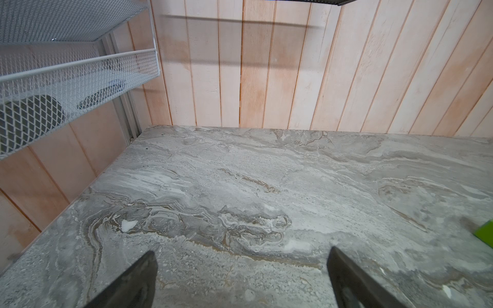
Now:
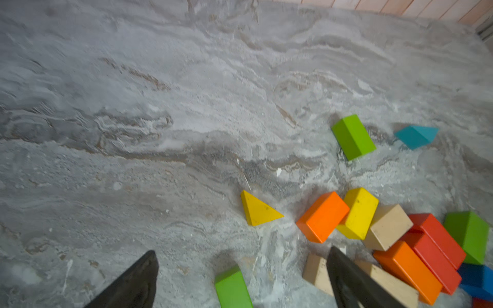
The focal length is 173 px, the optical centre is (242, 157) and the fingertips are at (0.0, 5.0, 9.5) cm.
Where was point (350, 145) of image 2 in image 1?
out of view
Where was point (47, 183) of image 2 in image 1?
[174, 284]
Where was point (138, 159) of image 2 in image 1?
[266, 261]
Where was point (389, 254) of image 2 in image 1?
out of view
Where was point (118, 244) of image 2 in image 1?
out of view
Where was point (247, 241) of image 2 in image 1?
out of view
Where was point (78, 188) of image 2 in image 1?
[207, 294]
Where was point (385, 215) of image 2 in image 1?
out of view
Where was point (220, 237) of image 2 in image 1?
out of view
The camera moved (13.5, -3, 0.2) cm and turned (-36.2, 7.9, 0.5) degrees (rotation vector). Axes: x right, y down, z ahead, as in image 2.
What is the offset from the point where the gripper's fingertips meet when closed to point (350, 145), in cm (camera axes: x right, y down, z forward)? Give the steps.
Same point in image 1: out of view, so can't triangulate
Depth: about 26.1 cm
Right of the camera: about 16.4 cm
Down from the camera: about -1.7 cm
Offset = (right, down, depth) - fingertips = (16.4, -1.7, 26.1) - (0.0, 5.0, 9.5) = (16.4, -6.7, 16.6) cm
Between the fingers? no
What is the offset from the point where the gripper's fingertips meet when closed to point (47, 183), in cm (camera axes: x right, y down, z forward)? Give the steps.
Same point in image 1: (174, 284)
Lens distortion: small
Corrected for the turn = (174, 284) rotated by (36.2, -7.9, -0.5) degrees = (162, 161)
Parallax in x = 162 - 47 = 115 px
Pixels from centre = 162 - 242 = -80 px
Depth = (focal length * move right - pixels from centre * move ahead) / parallax = (173 * 13.5 - (-80) * 0.2) / 115 = (2335.5 - (-16)) / 115 = 2351.5 / 115 = 20.4 cm
Right of the camera: about -23.1 cm
Down from the camera: about 2.9 cm
Offset = (right, down, depth) - fingertips = (-23.1, 2.9, 20.4) - (0.0, 5.0, 9.5) = (-23.1, -2.1, 10.9) cm
Between the fingers? no
